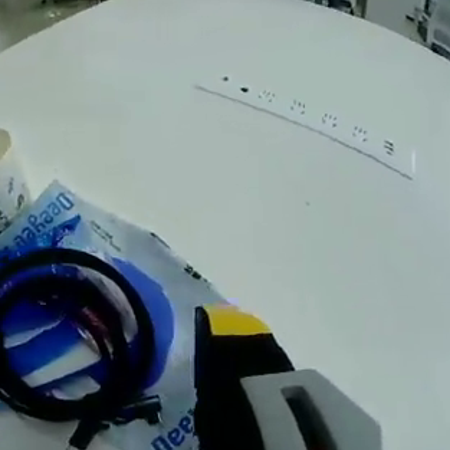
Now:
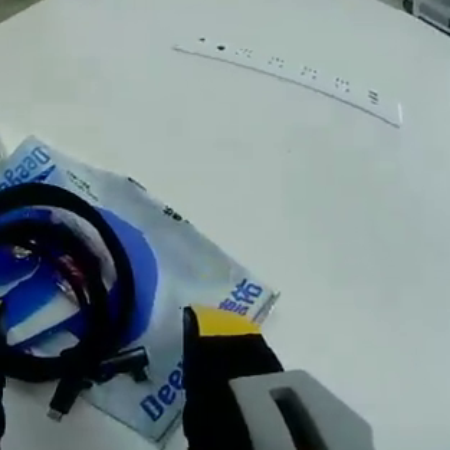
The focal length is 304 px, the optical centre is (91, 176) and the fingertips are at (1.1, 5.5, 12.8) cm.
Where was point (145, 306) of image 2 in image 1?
[163, 357]
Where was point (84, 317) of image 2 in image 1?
[105, 365]
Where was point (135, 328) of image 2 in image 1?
[153, 377]
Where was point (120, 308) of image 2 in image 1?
[139, 359]
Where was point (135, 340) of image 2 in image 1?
[152, 386]
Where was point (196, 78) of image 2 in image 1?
[218, 123]
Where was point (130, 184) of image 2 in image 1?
[152, 239]
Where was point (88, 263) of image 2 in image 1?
[110, 317]
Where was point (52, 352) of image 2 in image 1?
[74, 396]
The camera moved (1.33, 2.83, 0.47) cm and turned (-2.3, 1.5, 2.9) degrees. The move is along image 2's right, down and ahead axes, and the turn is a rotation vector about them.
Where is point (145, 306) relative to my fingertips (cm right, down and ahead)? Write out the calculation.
Match in image 1: (163, 357)
Lens distortion: too large to triangulate
Estimated depth ≈ 15.4 cm
Right of the camera ≈ 3.0 cm
Down from the camera ≈ 7.2 cm
From the fingertips = (right, down, depth) - fingertips = (3.0, 7.2, 15.4) - (1.1, 5.5, 12.8) = (1.9, 1.7, 2.6) cm
If I closed now, would that point be between the fingertips? no
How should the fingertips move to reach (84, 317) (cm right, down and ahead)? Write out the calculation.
Match in image 1: (105, 365)
Lens distortion: too large to triangulate
Estimated depth ≈ 15.2 cm
Right of the camera ≈ -0.4 cm
Down from the camera ≈ 7.6 cm
From the fingertips = (right, down, depth) - fingertips = (-0.4, 7.6, 15.2) - (1.1, 5.5, 12.8) = (-1.5, 2.1, 2.4) cm
If I closed now, would that point be between the fingertips? no
